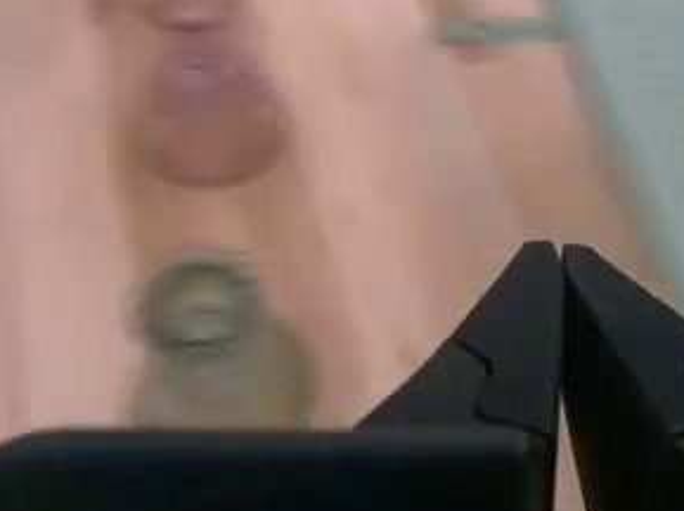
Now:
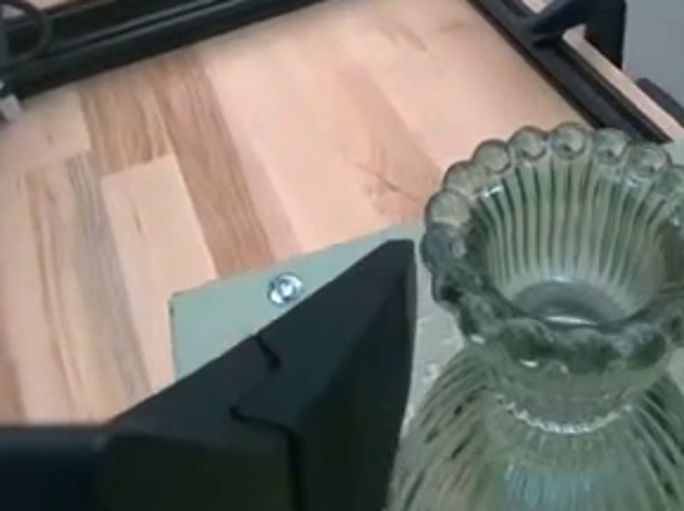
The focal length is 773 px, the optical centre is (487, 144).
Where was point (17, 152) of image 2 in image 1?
out of view
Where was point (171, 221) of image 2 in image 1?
out of view
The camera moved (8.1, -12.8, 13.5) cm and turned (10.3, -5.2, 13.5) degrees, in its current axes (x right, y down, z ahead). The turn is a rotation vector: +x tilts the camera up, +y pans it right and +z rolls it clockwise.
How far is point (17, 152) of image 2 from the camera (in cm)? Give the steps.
Same point in image 1: out of view, so can't triangulate
Estimated depth ~ 47.0 cm
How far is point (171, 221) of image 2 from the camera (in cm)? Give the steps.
Same point in image 1: out of view, so can't triangulate
Estimated depth ~ 42.5 cm
